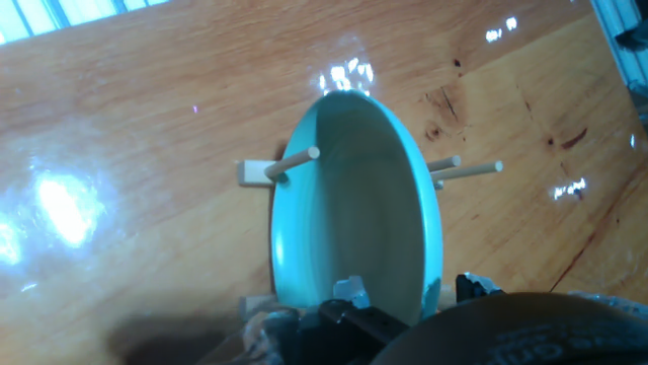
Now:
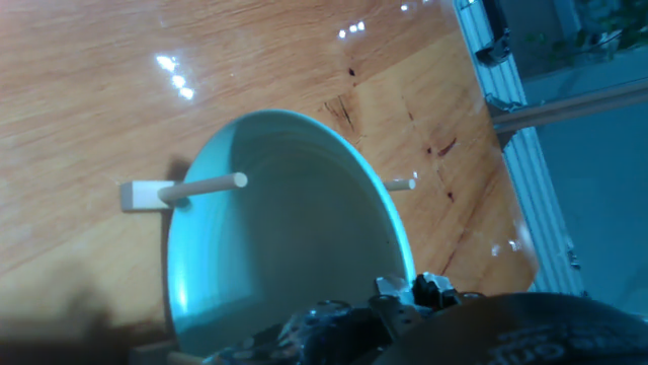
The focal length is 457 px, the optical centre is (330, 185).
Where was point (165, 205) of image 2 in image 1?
[269, 180]
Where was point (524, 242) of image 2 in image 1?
out of view
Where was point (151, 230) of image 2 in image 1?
[261, 202]
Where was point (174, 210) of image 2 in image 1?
[276, 185]
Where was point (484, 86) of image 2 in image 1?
[627, 73]
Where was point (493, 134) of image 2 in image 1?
[638, 125]
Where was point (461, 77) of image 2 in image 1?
[594, 64]
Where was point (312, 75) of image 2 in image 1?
[414, 68]
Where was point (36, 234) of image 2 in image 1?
[175, 198]
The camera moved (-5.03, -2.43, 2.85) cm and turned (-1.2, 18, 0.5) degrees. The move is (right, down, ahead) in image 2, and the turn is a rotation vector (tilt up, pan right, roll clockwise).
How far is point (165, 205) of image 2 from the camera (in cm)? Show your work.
Match in image 1: (269, 180)
Lens distortion: small
With the camera's turn undone = (269, 180) rotated by (1.2, -18, -0.5) degrees = (111, 171)
Shift in x = 111 − 165 = -54 px
Pixels from centre = 111 − 330 = -219 px
Depth = (focal length × move right − pixels from centre × move ahead) ÷ shift = (457 × (-5.03) − (-219) × 2.85) ÷ (-54) = (-2298.71 − (-624.15)) ÷ (-54) = -1674.56 ÷ (-54) = 31.0 cm
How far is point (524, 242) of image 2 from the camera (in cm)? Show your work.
Match in image 1: out of view, so can't triangulate
Estimated depth ≈ 88.6 cm
